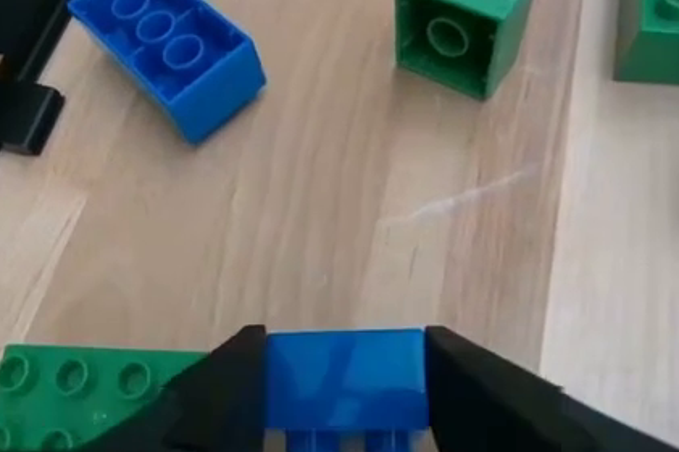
[request] Euclidean distance to the gripper's fingertips: which is larger, that of the green block @ (83, 396) or that of the longer blue block @ (168, 46)? Name the object.
[reply] the longer blue block
[request] Horizontally in the photo, is the path from the small blue block @ (345, 385) to the green block @ (83, 396) to the right or to the left?
[reply] left
[request] On the screen, which way vertically is the small blue block @ (345, 385) from the longer blue block @ (168, 46)? Up or down?
[reply] down
[request] Looking at the small blue block @ (345, 385), would the longer blue block @ (168, 46) have to come closer to the camera or go farther from it to end up there?
[reply] closer
